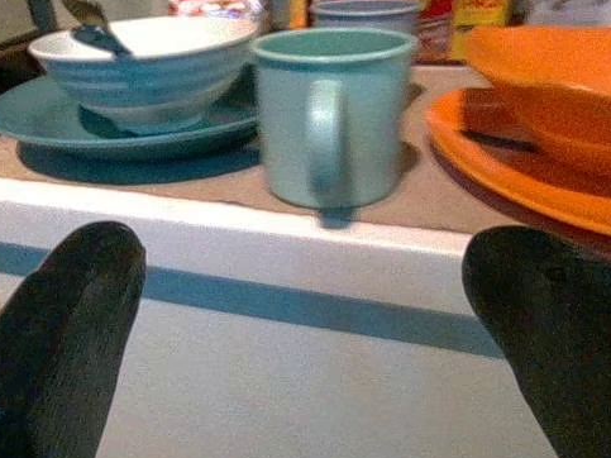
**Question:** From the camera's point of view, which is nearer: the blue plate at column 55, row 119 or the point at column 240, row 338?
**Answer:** the point at column 240, row 338

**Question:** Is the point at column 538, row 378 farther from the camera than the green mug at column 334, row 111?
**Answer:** no

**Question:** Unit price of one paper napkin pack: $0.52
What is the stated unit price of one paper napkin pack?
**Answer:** The stated unit price is $0.52.

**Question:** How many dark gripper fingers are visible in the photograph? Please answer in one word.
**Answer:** Two

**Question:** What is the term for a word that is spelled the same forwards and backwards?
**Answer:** Such a word is called a palindrome.

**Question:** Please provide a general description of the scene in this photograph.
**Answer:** Several pieces of tableware rest on a surface with a white front edge, including a pale green mug, a blue-and-white bowl on a dark teal plate, and an orange bowl on an orange plate. Two dark gripper fingers extend into view from the lower left and lower right. Some colourful items are partly visible in the background.

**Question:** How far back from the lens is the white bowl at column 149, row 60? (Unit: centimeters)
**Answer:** 28.3 cm

